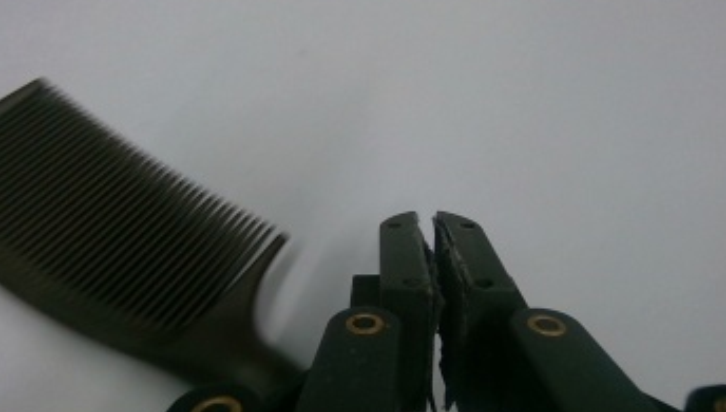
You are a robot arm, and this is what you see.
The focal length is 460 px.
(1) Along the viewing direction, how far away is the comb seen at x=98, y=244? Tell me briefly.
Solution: The estimated depth of the comb seen at x=98, y=244 from the camera is 13.2 cm.
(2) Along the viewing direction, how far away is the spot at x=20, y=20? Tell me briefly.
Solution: The estimated depth of the spot at x=20, y=20 from the camera is 17.3 cm.
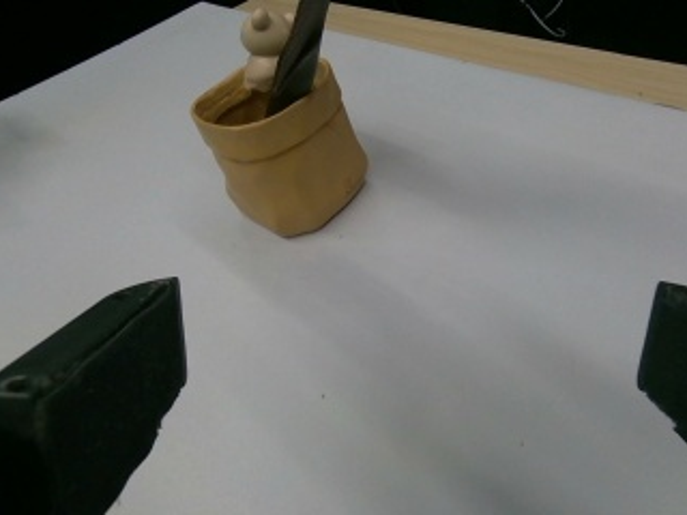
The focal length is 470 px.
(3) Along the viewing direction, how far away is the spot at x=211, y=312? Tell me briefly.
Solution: The estimated depth of the spot at x=211, y=312 from the camera is 25.1 cm.
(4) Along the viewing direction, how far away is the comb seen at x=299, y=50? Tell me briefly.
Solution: The estimated depth of the comb seen at x=299, y=50 from the camera is 19.9 cm.
